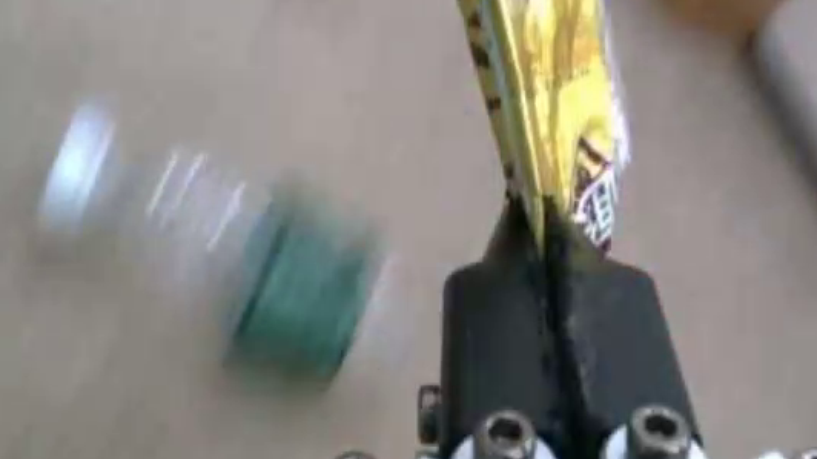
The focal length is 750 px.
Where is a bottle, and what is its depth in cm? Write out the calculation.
Position in the image: (287, 270)
Endpoints: (46, 185), (364, 312)
Apparent size = √((364 - 46)² + (312 - 185)²) = 342 px
Physical size ≈ 16.5 cm
Depth = focal length × physical size / apparent size = 750 × 16.5 / 342 = 36.2 cm
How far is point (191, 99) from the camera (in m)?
0.461
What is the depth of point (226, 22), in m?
0.516
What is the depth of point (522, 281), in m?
0.127
